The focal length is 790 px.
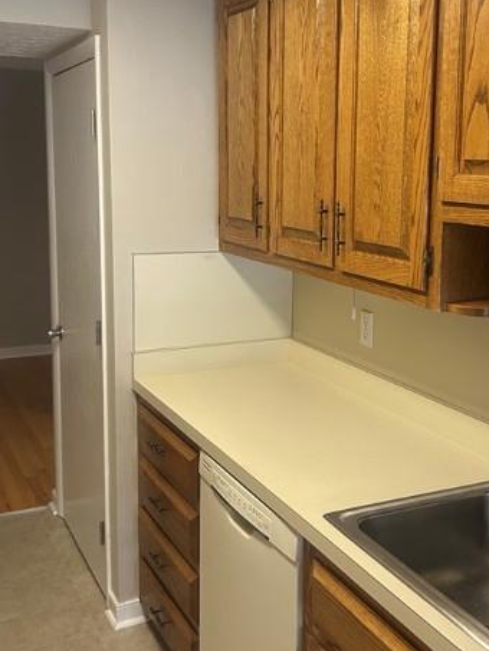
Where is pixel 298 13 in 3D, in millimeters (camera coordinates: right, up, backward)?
(148, 859, -2119)

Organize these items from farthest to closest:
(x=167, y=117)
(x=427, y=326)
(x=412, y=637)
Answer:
(x=167, y=117) → (x=427, y=326) → (x=412, y=637)

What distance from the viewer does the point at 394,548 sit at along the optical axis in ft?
5.62

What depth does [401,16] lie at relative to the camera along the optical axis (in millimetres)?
1695

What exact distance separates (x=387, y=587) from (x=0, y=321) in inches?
231

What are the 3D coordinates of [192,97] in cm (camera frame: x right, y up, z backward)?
(-18, 77, -264)

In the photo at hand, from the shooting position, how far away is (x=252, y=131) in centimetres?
244

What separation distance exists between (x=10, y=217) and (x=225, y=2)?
179 inches

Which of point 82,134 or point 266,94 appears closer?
point 266,94

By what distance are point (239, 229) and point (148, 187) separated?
339mm

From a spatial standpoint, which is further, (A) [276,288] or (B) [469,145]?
(A) [276,288]

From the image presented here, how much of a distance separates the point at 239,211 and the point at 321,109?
609 mm

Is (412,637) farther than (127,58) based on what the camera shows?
No

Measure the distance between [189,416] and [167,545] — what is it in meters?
0.49

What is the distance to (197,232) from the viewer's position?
275 cm

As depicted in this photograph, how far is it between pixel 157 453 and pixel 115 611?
0.71 m

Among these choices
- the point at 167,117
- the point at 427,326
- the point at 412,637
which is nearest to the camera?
the point at 412,637

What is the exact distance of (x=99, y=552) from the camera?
3.11 meters

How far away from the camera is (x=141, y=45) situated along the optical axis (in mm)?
2543

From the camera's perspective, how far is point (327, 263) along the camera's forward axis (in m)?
2.11

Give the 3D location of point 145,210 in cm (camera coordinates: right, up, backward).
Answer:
(-33, 39, -266)

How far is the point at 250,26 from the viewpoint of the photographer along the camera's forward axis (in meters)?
2.39

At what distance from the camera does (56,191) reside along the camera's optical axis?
3.30 meters
